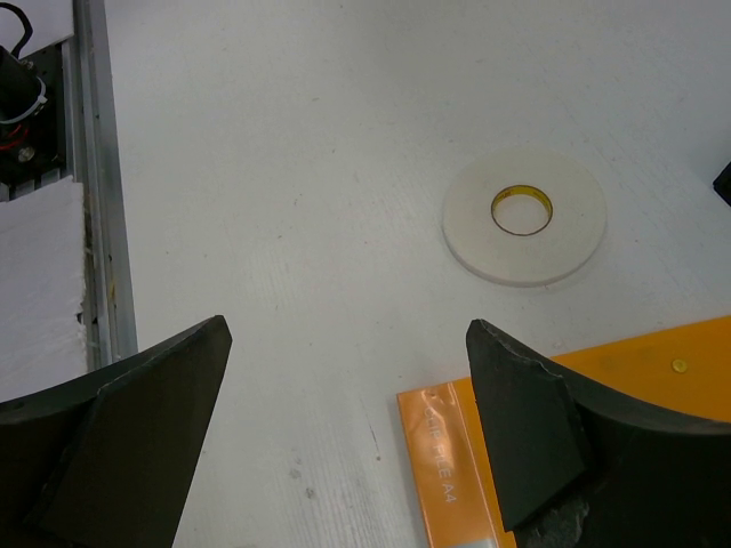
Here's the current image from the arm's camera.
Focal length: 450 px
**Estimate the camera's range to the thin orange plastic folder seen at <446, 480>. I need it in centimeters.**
25.0 centimeters.

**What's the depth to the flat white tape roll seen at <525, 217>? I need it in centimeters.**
31.9 centimeters.

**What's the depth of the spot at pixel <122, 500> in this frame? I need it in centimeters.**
8.6 centimeters.

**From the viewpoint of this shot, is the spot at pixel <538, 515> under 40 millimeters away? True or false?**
False.

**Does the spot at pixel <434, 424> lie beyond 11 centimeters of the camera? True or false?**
True.

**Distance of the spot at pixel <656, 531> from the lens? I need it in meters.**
0.060 meters.

